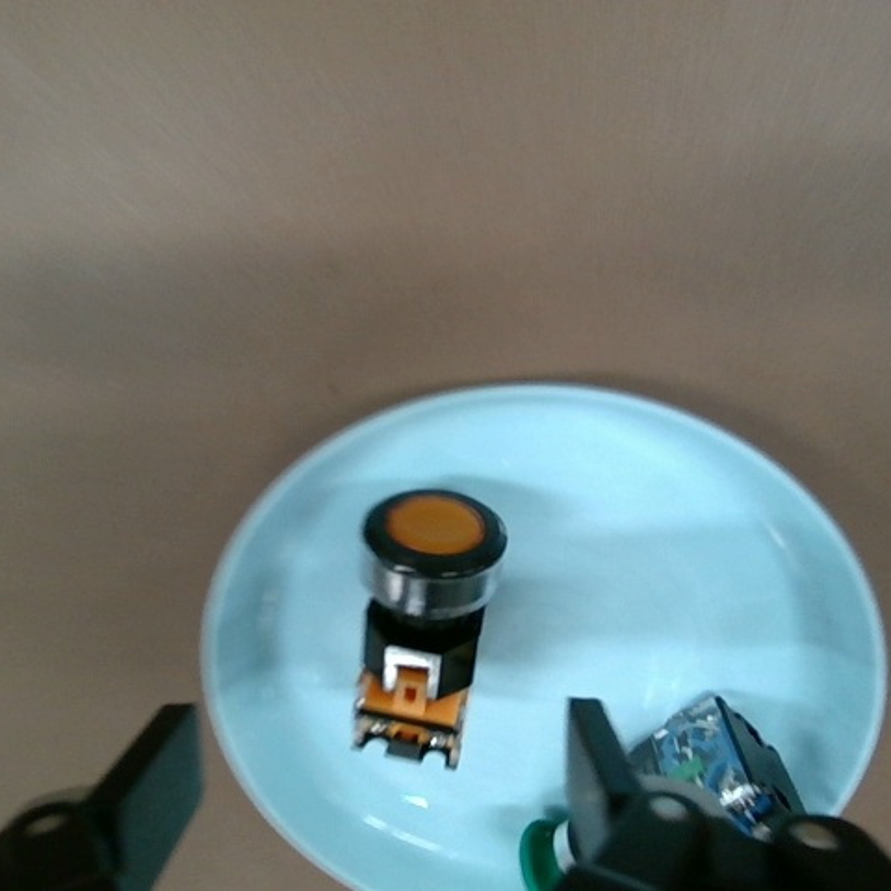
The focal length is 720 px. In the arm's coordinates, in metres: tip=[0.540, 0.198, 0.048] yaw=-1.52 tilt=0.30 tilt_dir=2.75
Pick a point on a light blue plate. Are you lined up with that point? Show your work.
Light blue plate: pixel (674, 570)
Where the gripper would land: (396, 686)
Offset right in the picture ≈ 0.073 m
Offset up in the picture ≈ 0.013 m
Picture right, in the arm's axes = (cos(yaw), sin(yaw)) = (cos(-1.52), sin(-1.52)) = (0.051, -0.999)
Picture up, in the arm's axes = (-sin(yaw), cos(yaw)) = (0.999, 0.051)
Move = offset right * picture right + offset up * picture up = 0.073 * (0.051, -0.999) + 0.013 * (0.999, 0.051) = (0.017, -0.072) m
Target = tip + move = (0.540, 0.198) + (0.017, -0.072) = (0.557, 0.126) m
Length of the move = sqrt(0.017^2 + (-0.072)^2) = 0.074 m
Lined up (within 0.02 m)? 0.074 >= 0.02, so no
